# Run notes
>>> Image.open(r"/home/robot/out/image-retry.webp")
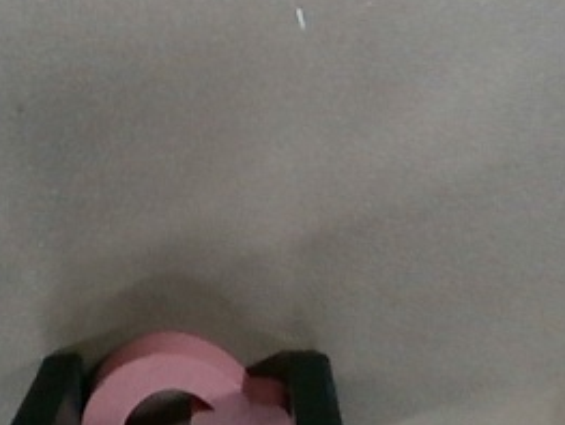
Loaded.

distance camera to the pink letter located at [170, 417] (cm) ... 16.3
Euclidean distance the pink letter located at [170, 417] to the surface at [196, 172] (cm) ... 4.8
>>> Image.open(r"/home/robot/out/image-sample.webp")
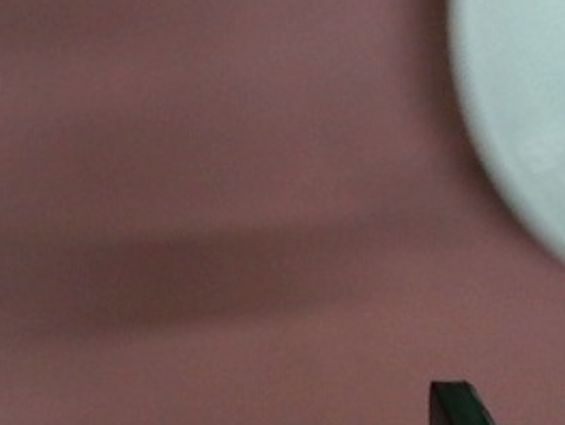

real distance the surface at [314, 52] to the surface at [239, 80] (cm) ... 2.4
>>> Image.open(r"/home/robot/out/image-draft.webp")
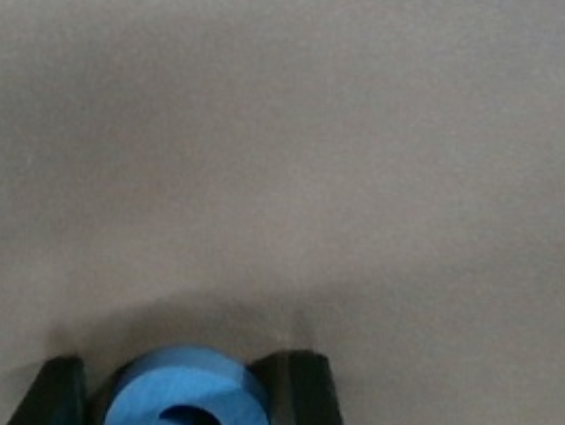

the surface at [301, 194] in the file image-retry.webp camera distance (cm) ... 15.1
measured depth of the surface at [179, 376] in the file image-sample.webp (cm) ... 28.1
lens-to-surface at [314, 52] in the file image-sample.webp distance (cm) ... 24.0
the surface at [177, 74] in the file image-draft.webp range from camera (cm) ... 14.5
